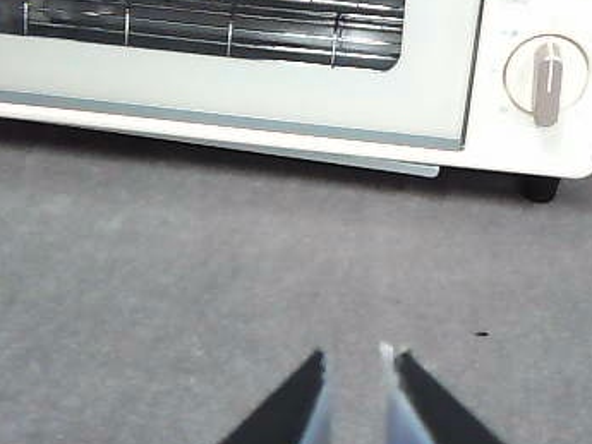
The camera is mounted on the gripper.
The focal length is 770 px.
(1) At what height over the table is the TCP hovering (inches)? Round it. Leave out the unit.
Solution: 5
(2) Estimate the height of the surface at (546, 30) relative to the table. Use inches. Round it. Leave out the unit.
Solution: 4
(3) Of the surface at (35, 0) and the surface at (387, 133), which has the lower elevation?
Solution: surface at (387, 133)
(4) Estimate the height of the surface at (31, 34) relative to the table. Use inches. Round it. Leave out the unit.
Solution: 3
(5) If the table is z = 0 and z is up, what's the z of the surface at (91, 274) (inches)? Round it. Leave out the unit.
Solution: 0
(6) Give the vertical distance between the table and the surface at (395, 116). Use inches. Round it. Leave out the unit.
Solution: 2
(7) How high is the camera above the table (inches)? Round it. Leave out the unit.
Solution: 8
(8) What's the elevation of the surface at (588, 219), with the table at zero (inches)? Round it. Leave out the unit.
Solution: 0
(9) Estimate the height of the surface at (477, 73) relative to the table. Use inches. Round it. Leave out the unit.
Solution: 3
